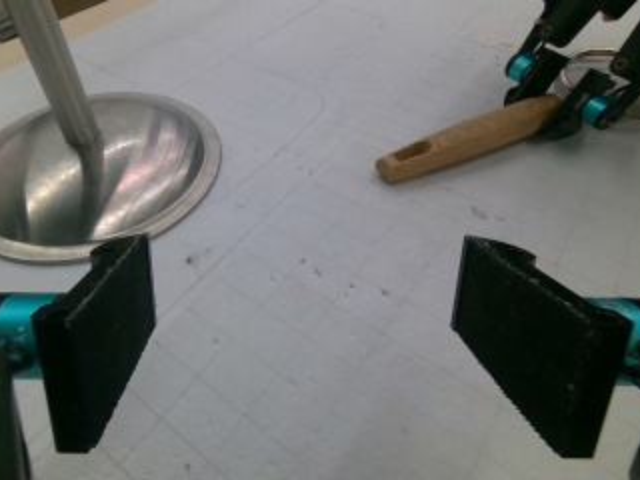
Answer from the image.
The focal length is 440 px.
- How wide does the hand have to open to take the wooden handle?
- 0.019 m
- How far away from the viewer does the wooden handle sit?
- 0.242 m
